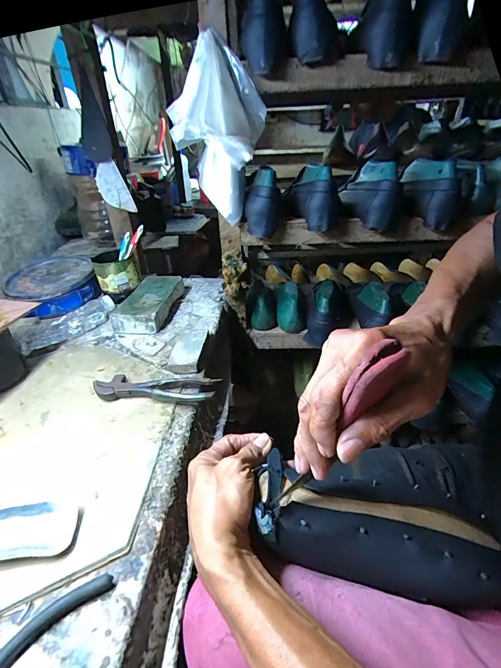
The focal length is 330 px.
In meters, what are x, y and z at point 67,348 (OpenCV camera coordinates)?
(-0.335, 0.027, 0.606)

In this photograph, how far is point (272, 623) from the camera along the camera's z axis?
21.5 centimetres

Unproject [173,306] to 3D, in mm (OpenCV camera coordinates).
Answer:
(-164, -58, 708)

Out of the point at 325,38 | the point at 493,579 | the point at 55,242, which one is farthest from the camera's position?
the point at 55,242

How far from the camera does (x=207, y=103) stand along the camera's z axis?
519 mm

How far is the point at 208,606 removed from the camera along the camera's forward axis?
0.28 m

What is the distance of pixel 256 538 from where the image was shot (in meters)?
0.31

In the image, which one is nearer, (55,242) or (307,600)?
(307,600)

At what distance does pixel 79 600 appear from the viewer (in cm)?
27.8

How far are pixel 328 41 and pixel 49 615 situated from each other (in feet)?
2.52

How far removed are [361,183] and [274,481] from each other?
0.57 meters

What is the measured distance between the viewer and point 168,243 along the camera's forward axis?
1017 millimetres

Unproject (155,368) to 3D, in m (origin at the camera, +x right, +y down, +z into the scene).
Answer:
(-0.155, 0.056, 0.539)

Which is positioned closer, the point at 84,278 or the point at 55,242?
the point at 84,278

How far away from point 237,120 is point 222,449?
0.50 metres

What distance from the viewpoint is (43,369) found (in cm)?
56.1

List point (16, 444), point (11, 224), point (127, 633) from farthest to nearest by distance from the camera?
point (11, 224) > point (16, 444) > point (127, 633)

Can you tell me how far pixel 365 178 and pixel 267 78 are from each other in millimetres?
247

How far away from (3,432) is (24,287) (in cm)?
38.5

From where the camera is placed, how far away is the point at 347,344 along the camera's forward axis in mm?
236

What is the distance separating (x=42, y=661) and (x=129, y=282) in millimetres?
595

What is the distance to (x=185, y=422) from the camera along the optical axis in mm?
440

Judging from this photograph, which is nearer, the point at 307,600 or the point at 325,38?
the point at 307,600
